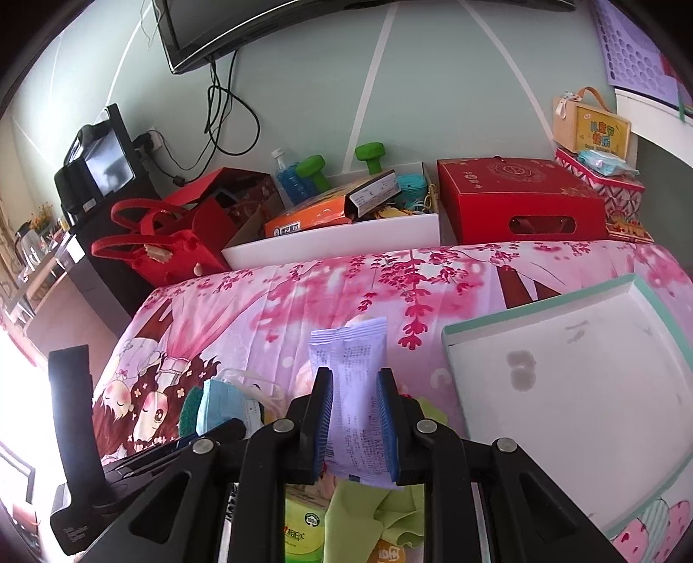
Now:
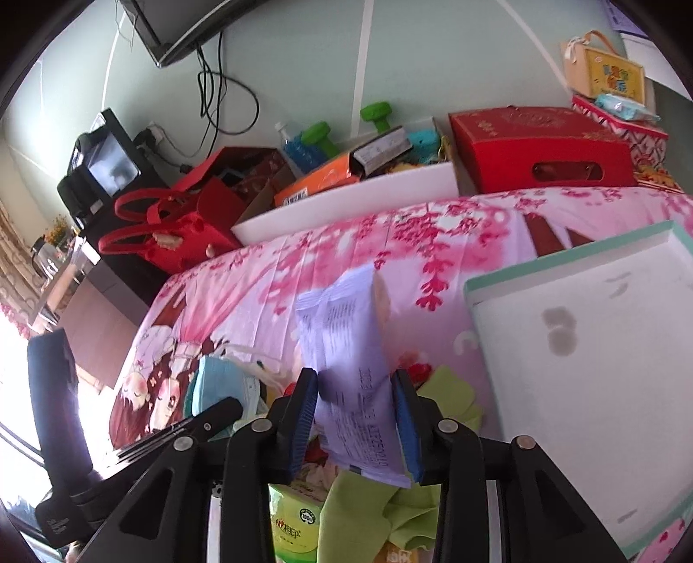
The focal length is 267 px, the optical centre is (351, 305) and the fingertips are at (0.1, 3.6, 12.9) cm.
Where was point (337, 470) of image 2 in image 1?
[335, 480]
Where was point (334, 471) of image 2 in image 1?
[333, 482]
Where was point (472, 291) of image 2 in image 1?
[449, 335]
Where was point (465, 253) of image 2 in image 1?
[444, 300]
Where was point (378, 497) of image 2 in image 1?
[370, 503]
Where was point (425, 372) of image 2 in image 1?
[407, 397]
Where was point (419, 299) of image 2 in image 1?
[401, 338]
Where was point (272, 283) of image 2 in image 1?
[263, 311]
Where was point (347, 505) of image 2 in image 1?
[347, 508]
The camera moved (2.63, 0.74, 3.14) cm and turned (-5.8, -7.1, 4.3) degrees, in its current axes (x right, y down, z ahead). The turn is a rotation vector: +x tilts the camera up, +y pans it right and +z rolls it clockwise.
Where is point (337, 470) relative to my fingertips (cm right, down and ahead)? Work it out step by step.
In image 1: (335, 480)
Lens distortion: noticeable, but triangulation still works here
Without the rotation = (335, 480) rotated by (5.8, 7.1, -4.3) degrees = (380, 444)
Shift in x = 380 - 337 = 43 px
Pixels from centre = 380 - 351 = 29 px
Depth = (focal length × move right - pixels from centre × move ahead) / shift = (267 × 2.63 - 29 × 3.14) / 43 = (702.21 - 91.06) / 43 = 611.15 / 43 = 14.2 cm
Right of the camera ≈ -0.8 cm
Down from the camera ≈ 10.2 cm
Offset = (right, down, depth) - fingertips = (-0.8, 10.2, 14.2) - (0.1, 3.6, 12.9) = (-0.9, 6.6, 1.3) cm
If I closed now, would that point be between the fingertips? no
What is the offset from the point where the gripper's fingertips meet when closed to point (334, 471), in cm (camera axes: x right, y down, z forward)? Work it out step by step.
In image 1: (333, 482)
Lens distortion: noticeable, but triangulation still works here
Without the rotation = (333, 482) rotated by (5.8, 7.1, -4.3) degrees = (378, 445)
Shift in x = 378 - 334 = 44 px
Pixels from centre = 378 - 351 = 27 px
Depth = (focal length × move right - pixels from centre × move ahead) / shift = (267 × 2.63 - 27 × 3.14) / 44 = (702.21 - 84.78) / 44 = 617.43 / 44 = 14.0 cm
Right of the camera ≈ -1.0 cm
Down from the camera ≈ 10.1 cm
Offset = (right, down, depth) - fingertips = (-1.0, 10.1, 14.0) - (0.1, 3.6, 12.9) = (-1.1, 6.5, 1.1) cm
If I closed now, would that point be between the fingertips? no
